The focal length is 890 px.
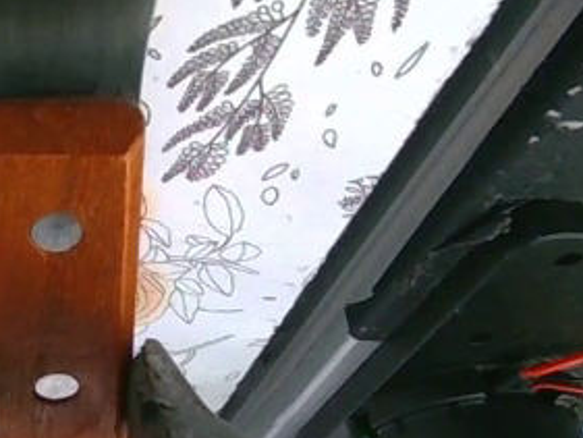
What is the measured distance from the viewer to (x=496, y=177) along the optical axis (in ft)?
0.681

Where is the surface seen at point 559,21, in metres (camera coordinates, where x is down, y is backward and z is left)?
(-0.035, -0.175, -0.045)

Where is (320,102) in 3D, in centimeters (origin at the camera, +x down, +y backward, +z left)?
(-2.2, -17.8, -0.4)

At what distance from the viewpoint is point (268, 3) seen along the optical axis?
0.153 m

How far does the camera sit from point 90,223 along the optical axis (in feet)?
0.352

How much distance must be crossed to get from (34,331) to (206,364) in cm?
15.6

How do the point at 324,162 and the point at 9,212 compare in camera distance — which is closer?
the point at 9,212

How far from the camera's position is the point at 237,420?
0.316 metres

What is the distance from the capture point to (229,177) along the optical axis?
19.3 centimetres

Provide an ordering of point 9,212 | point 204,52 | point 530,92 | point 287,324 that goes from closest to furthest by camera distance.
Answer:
1. point 9,212
2. point 204,52
3. point 530,92
4. point 287,324

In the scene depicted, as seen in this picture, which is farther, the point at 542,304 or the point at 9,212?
the point at 542,304

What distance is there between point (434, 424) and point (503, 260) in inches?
2.42

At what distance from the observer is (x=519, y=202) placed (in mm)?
224

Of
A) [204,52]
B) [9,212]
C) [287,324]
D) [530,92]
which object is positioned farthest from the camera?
[287,324]

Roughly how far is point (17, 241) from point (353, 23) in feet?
0.257

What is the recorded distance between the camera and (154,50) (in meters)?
0.158

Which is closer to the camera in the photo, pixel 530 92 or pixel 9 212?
pixel 9 212

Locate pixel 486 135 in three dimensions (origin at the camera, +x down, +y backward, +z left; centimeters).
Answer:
(-1.7, -20.4, -3.9)

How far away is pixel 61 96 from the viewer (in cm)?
10.2

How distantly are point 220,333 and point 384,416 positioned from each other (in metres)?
0.061

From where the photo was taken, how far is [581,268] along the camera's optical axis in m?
0.246

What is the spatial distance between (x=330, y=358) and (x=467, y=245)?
0.068 m

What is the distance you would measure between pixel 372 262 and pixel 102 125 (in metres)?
0.147
